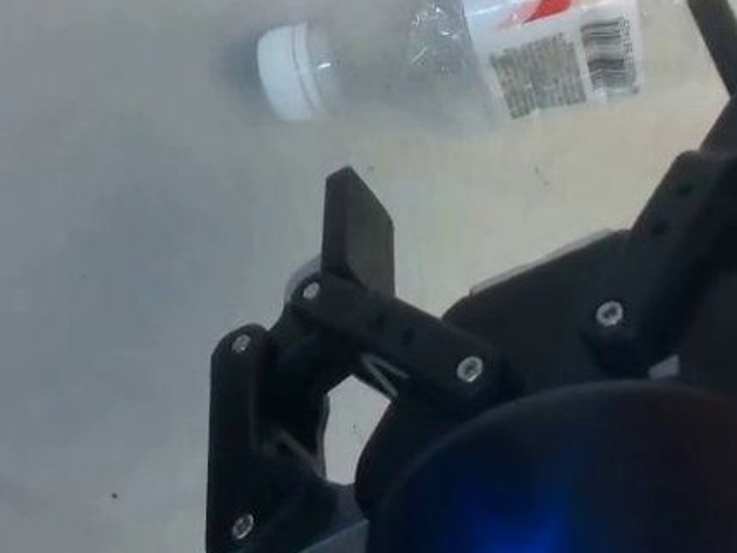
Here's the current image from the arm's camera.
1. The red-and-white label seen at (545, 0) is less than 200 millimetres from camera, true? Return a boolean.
False
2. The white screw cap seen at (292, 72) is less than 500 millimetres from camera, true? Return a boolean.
True
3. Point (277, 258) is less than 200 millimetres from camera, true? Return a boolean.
False
